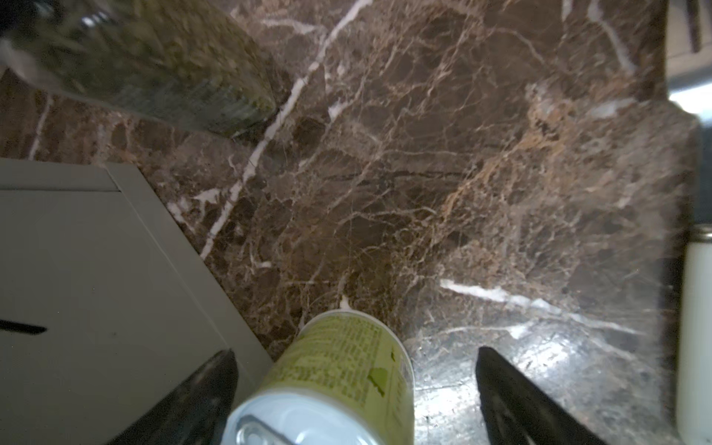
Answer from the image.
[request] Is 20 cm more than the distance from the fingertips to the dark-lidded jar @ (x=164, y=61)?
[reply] Yes
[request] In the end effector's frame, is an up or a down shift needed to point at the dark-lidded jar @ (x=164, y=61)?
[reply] Up
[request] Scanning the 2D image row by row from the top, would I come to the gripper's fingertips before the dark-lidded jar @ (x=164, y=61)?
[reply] No
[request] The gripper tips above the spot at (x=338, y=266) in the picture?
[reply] No
